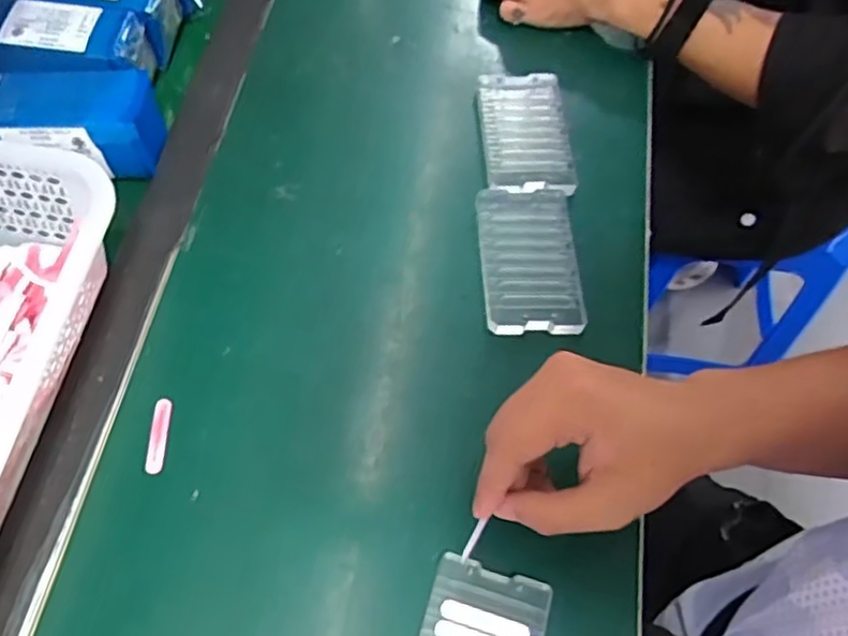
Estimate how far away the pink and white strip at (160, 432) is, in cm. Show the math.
Endpoints: (164, 398), (152, 476)
Real span ≈ 5.2 cm
Span in pixels = √((164 − 152)² + (476 − 398)²) = 79 px
Focal length ≈ 680 px
Distance = focal length × real span / span in pixels = 680 × 5.2 / 79 = 44.8 cm
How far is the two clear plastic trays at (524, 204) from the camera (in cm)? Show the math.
Endpoints: (516, 75), (536, 332)
Real span ≈ 20.1 cm
Span in pixels = √((536 − 516)² + (332 − 75)²) = 258 px
Distance = focal length × real span / span in pixels = 680 × 20.1 / 258 = 53.0 cm
